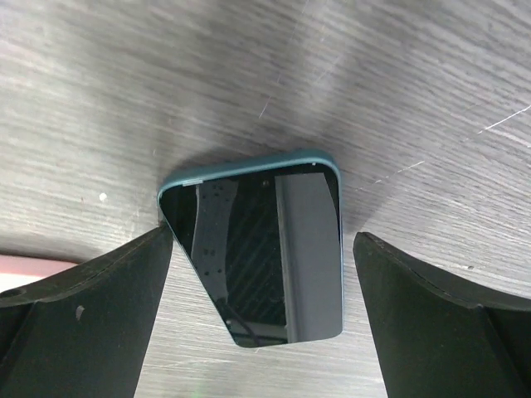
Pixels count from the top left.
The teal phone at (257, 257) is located 0.011 m from the end effector's fingertips.
